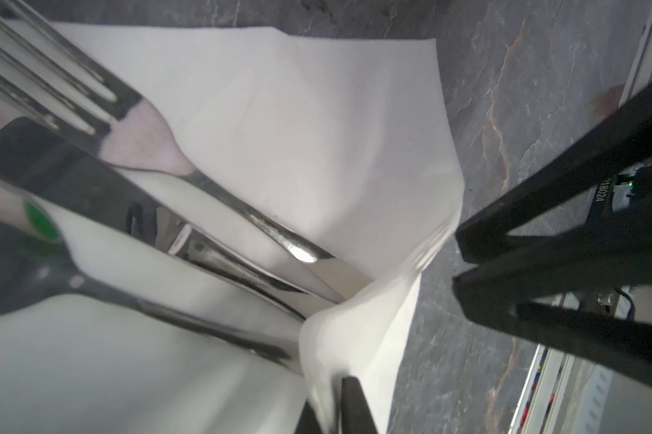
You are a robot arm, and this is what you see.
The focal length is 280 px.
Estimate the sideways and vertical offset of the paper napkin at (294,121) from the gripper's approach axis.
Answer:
left by 1.3 cm; up by 7.6 cm
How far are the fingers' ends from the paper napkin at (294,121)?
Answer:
9.7 cm
